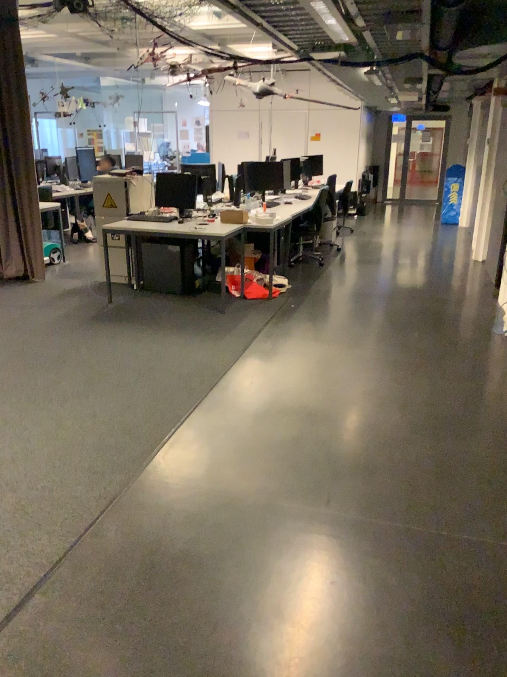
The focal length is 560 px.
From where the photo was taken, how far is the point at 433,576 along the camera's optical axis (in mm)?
2012

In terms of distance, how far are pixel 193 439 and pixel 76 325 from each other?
2199mm

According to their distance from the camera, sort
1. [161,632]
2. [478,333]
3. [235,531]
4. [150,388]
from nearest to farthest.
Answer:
[161,632] < [235,531] < [150,388] < [478,333]

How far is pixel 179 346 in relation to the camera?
425cm

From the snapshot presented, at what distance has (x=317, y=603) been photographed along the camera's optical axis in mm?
1894

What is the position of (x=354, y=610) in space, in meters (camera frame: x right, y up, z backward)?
(0.34, -0.93, -1.86)

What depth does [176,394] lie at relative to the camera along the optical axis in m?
3.45

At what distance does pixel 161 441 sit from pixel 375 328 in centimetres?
241

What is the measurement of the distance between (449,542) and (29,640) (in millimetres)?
1530

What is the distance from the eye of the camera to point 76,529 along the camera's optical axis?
7.36ft

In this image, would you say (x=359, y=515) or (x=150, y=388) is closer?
(x=359, y=515)

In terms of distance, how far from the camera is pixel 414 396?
3436mm

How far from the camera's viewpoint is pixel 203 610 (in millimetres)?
1857

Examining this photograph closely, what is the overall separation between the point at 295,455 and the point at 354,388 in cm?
90

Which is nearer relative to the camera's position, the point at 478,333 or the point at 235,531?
the point at 235,531

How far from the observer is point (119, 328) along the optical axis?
15.2ft

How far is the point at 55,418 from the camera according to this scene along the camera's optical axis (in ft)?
10.3

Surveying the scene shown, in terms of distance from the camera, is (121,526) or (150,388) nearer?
(121,526)

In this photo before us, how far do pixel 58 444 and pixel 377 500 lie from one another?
5.25 ft

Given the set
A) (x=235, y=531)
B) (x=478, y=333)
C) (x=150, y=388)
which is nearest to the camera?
(x=235, y=531)

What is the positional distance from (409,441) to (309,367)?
3.64 feet

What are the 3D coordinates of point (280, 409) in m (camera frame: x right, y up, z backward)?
(0.16, -0.46, -3.27)

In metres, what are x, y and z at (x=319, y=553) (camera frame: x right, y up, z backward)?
(0.25, -0.84, -2.12)
